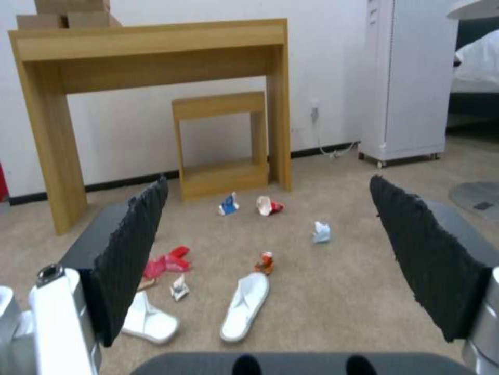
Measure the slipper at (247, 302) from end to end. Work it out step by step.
Actual size ≈ 23.4 cm
Edges: (232, 342), (259, 272)
Size in pixels = √((259 - 232)² + (342 - 272)²) = 75 px
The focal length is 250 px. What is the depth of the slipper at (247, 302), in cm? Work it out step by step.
Depth = focal length · actual size / size in pixels = 250 · 23.4 / 75 = 78.0 cm
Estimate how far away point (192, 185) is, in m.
1.617
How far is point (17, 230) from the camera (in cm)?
143.8
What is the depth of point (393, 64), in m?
1.669
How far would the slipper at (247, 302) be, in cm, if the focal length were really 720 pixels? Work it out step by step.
Depth = focal length · actual size / size in pixels = 720 · 23.4 / 75 = 224.6 cm
